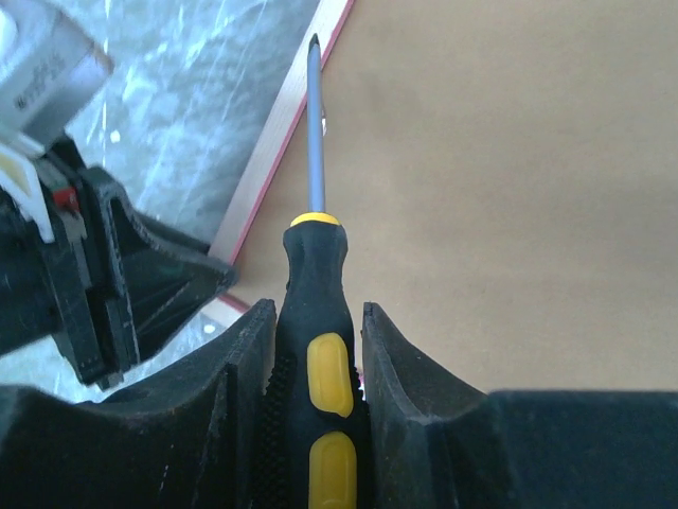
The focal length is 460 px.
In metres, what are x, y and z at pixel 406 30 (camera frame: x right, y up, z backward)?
(0.037, 0.124, -0.253)

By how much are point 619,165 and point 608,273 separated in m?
0.056

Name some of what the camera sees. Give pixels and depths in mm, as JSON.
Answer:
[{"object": "screwdriver", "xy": [314, 276], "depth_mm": 124}]

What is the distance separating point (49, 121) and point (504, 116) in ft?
0.682

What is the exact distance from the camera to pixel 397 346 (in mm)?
104

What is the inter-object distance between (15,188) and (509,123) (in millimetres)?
223

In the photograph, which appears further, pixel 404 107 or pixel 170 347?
pixel 170 347

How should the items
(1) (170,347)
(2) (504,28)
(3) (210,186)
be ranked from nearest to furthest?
(2) (504,28)
(3) (210,186)
(1) (170,347)

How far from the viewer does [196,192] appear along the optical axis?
29.7 centimetres

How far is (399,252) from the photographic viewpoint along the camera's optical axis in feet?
0.866

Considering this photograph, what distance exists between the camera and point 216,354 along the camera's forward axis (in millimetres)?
93

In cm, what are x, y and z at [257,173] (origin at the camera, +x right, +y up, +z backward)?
(-5.0, 4.9, -28.1)

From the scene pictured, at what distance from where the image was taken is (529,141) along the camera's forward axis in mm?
242

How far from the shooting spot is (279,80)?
0.905 ft

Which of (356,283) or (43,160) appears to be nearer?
(43,160)

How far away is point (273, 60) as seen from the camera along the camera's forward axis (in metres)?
0.275

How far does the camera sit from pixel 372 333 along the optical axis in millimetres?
114

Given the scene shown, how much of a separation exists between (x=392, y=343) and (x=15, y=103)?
0.131m
